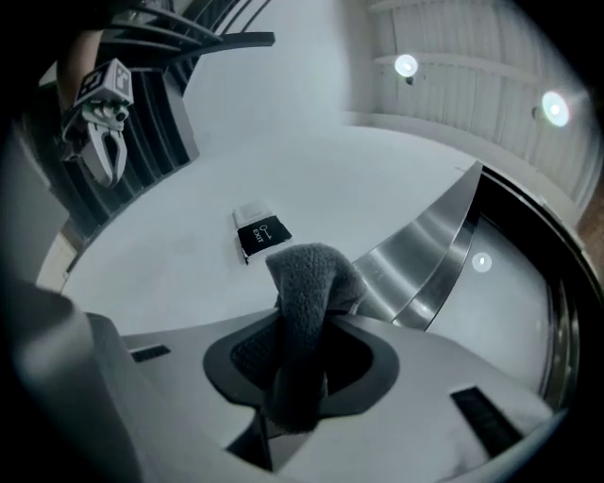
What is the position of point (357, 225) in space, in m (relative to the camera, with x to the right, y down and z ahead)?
(0.098, -0.021, 0.247)

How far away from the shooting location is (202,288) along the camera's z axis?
0.605ft

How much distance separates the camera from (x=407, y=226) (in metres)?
0.23

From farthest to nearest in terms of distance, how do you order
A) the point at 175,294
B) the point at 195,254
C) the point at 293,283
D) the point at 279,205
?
the point at 279,205 → the point at 195,254 → the point at 175,294 → the point at 293,283

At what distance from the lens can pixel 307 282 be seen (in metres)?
0.08

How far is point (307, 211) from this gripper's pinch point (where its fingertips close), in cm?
21.5

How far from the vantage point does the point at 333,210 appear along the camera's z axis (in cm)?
28.7

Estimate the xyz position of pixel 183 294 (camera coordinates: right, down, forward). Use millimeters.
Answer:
(-189, 91, 177)

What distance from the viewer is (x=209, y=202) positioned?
0.39m

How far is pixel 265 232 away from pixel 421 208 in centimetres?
34.7

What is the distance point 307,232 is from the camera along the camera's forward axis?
0.25 metres

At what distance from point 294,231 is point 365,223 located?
0.13m

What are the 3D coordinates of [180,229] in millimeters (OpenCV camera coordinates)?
(-321, -20, 306)

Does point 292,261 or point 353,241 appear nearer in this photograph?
point 292,261

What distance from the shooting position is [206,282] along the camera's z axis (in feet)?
0.63

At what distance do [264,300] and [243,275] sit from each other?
0.176ft

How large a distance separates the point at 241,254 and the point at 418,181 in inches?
21.21

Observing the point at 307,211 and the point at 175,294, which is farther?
the point at 307,211

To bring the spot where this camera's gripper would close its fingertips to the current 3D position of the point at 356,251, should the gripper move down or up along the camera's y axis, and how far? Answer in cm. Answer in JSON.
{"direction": "up", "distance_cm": 3.2}

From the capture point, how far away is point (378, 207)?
0.28 m

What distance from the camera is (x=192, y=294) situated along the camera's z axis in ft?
0.58

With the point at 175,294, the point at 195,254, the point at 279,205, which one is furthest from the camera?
the point at 279,205

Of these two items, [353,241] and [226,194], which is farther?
[226,194]

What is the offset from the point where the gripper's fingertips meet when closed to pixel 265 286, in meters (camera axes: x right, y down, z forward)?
(-0.043, 0.013, 0.076)

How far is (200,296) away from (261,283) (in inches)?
3.88

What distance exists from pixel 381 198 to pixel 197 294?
16.10 inches

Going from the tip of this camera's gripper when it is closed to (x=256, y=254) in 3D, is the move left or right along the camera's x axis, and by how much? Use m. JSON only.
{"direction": "left", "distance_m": 0.069}
